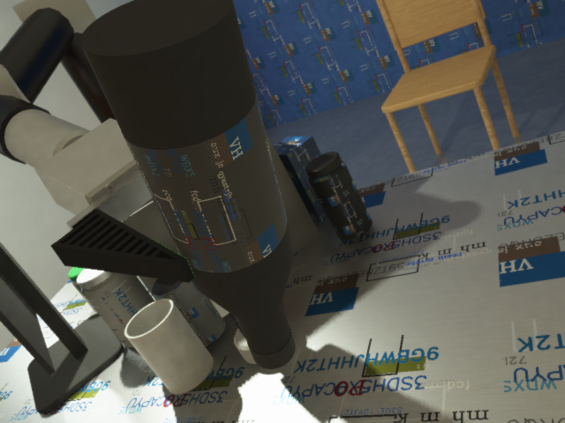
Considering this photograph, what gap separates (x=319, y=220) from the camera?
0.987m

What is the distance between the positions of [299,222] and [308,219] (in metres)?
0.018

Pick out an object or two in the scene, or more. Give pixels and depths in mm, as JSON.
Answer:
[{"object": "can", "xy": [192, 308], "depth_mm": 775}, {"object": "bottle", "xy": [202, 153], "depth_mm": 206}]

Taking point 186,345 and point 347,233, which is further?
point 347,233

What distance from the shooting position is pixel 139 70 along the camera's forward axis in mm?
181

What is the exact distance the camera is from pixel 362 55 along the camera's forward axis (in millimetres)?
3874

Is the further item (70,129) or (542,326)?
(542,326)

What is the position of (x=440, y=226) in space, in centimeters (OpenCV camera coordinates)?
(24.1, 2.3, 78.8)

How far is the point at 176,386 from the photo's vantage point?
73.2cm

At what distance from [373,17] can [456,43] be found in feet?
1.986

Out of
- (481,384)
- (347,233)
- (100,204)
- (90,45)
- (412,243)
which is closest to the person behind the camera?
(90,45)

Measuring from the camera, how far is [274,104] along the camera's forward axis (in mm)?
4482

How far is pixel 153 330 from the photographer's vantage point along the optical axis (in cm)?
69.2

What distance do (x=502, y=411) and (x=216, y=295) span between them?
358mm

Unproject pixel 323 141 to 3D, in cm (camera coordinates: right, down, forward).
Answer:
(29.1, -49.8, 367.9)

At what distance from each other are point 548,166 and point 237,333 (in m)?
0.533

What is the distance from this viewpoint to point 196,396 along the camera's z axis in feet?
2.357

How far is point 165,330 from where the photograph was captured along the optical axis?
70.1cm
